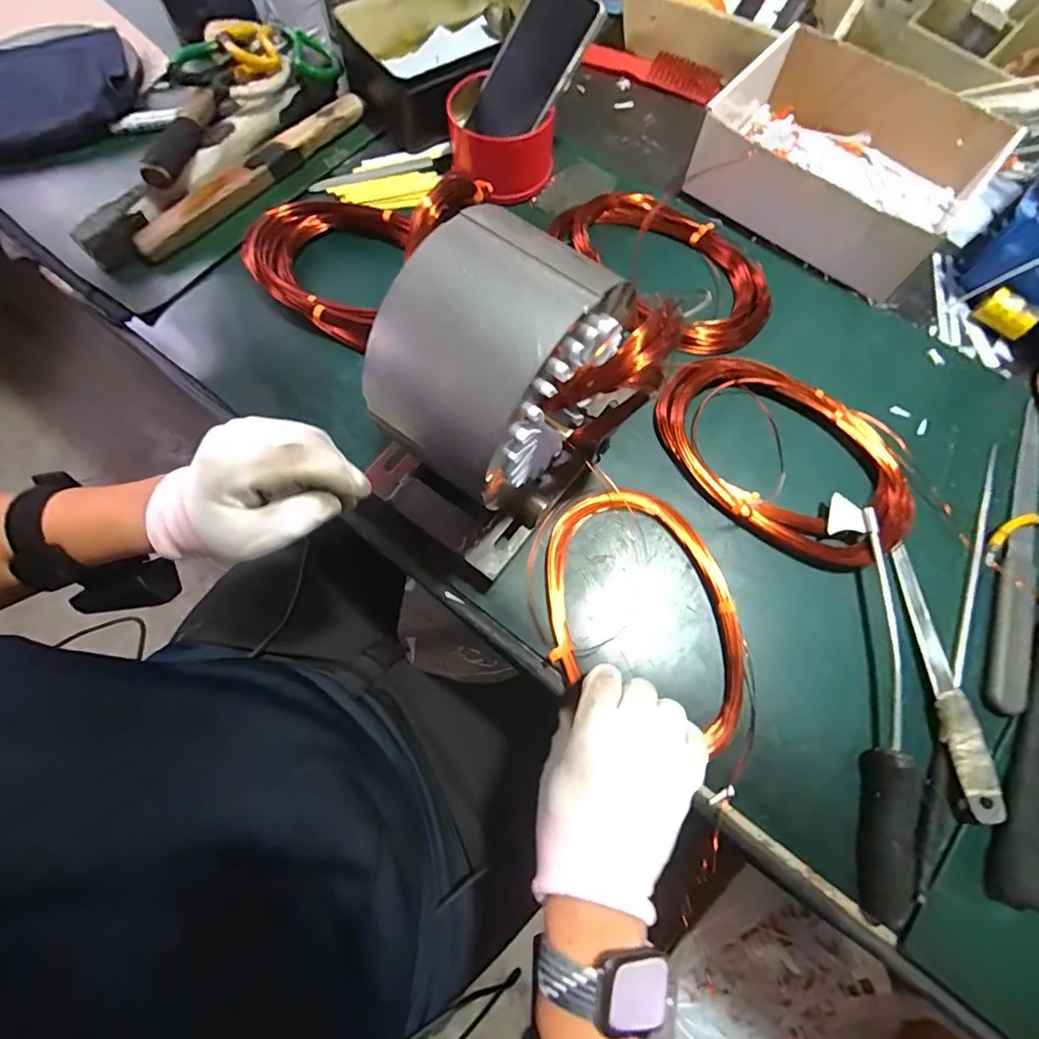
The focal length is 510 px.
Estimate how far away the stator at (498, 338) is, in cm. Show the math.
Opposite edges: (552, 236), (421, 461)
True size ~ 15.0 cm
Size in the image = sqrt((552 - 421)**2 + (461 - 236)**2) = 260 px
Distance = focal length * true size / size in the image = 510 * 15.0 / 260 = 29.4 cm
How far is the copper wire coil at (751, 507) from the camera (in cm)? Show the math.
Opposite edges: (658, 394), (910, 529)
True size ~ 23.3 cm
Size in the image = sqrt((910 - 658)**2 + (529 - 394)**2) = 286 px
Distance = focal length * true size / size in the image = 510 * 23.3 / 286 = 41.5 cm
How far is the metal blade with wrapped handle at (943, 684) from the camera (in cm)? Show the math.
Opposite edges: (894, 548), (994, 826)
True size ~ 21.2 cm
Size in the image = sqrt((994 - 894)**2 + (826 - 548)**2) = 295 px
Distance = focal length * true size / size in the image = 510 * 21.2 / 295 = 36.7 cm
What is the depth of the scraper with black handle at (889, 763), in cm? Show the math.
Opposite edges: (862, 511), (897, 930)
True size ~ 29.7 cm
Size in the image = sqrt((897 - 862)**2 + (930 - 511)**2) = 420 px
Distance = focal length * true size / size in the image = 510 * 29.7 / 420 = 36.1 cm
